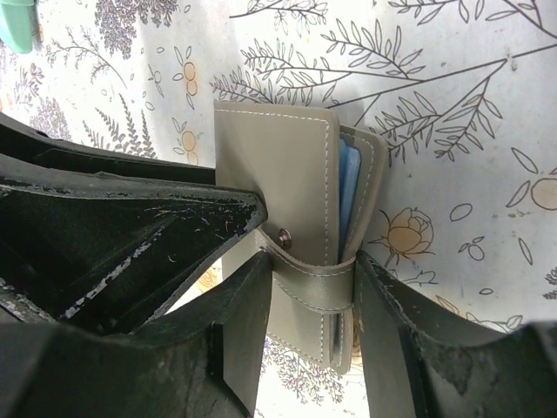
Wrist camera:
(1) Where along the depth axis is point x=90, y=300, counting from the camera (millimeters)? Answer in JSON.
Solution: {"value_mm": 132}
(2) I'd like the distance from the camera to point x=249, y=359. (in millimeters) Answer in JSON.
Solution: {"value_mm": 100}
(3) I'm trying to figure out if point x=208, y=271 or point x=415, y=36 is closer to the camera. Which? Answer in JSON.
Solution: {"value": "point x=415, y=36"}
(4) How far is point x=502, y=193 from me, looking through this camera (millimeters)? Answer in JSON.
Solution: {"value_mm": 106}
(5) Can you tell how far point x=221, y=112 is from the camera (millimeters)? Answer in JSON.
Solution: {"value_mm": 167}
